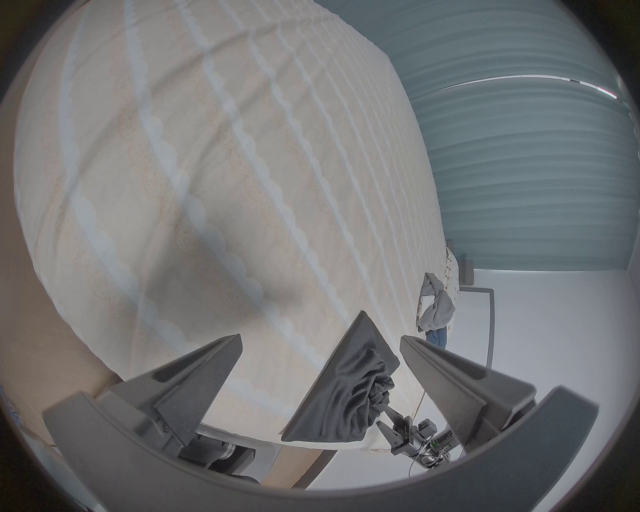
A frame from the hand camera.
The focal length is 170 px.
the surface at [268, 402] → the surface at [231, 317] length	11.7 centimetres.
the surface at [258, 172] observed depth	15.3 centimetres.
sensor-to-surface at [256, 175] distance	15.1 centimetres.
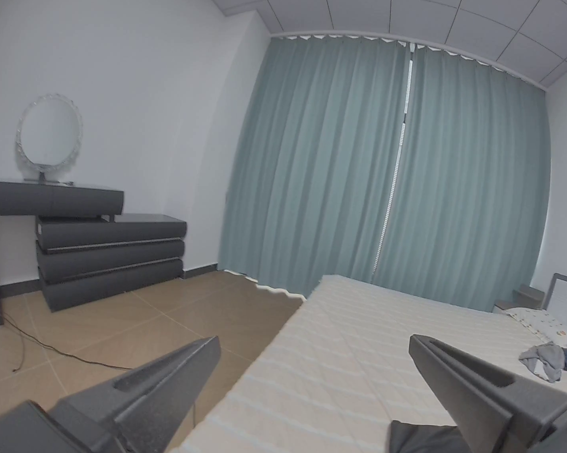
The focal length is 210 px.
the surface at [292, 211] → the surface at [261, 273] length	71.5 centimetres.
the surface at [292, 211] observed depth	195.2 centimetres.
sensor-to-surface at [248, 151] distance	213.4 centimetres.
